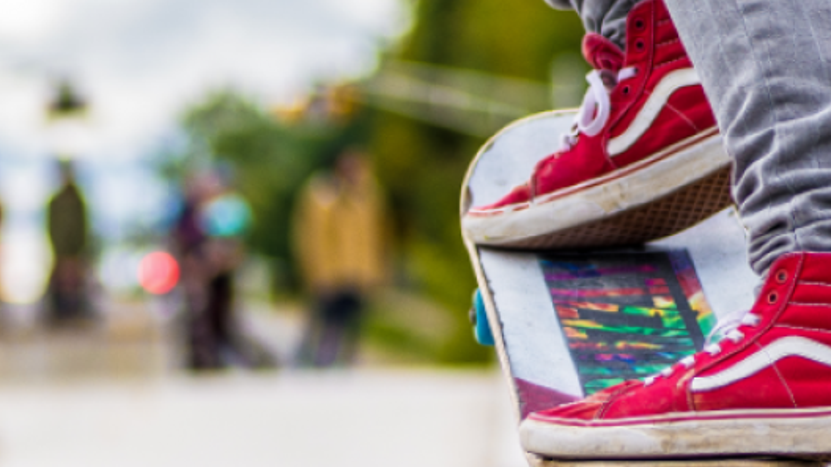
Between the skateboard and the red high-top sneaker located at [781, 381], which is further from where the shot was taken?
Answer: The skateboard
